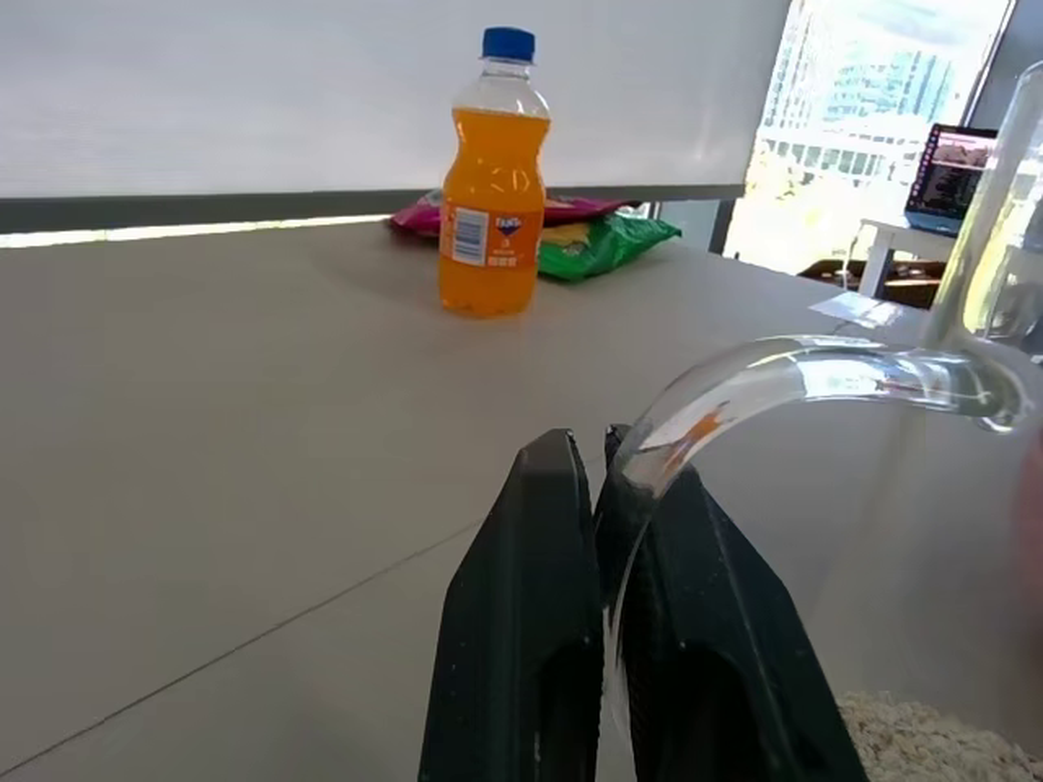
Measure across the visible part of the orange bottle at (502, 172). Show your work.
Real span ≈ 5.2 cm
Opposite edges: (451, 168), (539, 175)
Span in pixels = √((539 − 451)² + (175 − 168)²) = 88 px
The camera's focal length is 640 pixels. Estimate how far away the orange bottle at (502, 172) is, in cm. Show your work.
Distance from the camera = focal length × real span ÷ span in pixels = 640 × 5.2 ÷ 88 = 37.8 cm
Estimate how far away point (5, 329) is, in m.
0.301
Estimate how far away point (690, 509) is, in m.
0.072
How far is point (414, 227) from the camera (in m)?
0.538
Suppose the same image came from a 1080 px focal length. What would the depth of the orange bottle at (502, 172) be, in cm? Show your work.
Distance from the camera = focal length × real span ÷ span in pixels = 1080 × 5.2 ÷ 88 = 63.8 cm
